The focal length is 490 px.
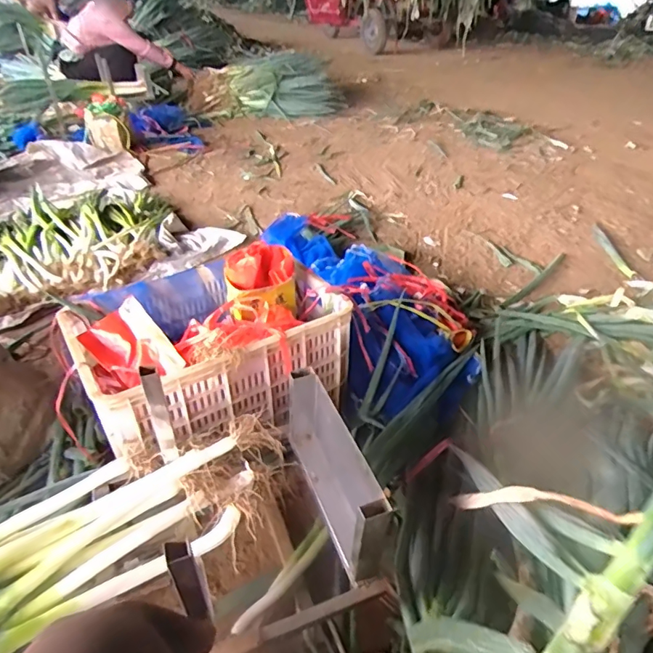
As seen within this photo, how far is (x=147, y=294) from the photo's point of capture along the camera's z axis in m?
1.135

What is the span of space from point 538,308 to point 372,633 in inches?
42.91

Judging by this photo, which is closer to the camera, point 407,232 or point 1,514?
point 1,514

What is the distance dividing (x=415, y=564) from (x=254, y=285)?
0.634m

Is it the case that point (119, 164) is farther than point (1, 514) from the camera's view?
Yes

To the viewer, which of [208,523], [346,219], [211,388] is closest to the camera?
[208,523]

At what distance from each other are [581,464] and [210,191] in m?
1.844

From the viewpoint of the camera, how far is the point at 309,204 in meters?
2.423

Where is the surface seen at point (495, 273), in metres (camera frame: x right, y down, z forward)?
(0.627, -0.196, 1.799)

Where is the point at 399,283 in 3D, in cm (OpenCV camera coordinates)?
(21.1, -12.2, 139.5)

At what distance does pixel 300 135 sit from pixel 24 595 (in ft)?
7.286

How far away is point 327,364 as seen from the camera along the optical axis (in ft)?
3.557

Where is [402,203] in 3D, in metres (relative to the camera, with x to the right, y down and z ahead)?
(0.376, -0.600, 2.399)

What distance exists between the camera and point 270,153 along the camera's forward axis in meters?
2.188

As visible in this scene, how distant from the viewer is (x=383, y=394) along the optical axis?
116.3 centimetres

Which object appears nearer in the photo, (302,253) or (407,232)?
(302,253)

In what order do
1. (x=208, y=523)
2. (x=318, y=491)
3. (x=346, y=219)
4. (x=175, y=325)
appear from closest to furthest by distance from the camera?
(x=208, y=523) < (x=318, y=491) < (x=175, y=325) < (x=346, y=219)

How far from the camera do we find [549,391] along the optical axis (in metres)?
1.219

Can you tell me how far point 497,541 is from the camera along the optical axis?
2.664 ft

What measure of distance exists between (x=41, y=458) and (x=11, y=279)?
3.059 feet

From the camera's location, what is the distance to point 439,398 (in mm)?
1146

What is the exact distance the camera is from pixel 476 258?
1.887 meters

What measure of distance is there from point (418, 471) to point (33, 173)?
1984mm
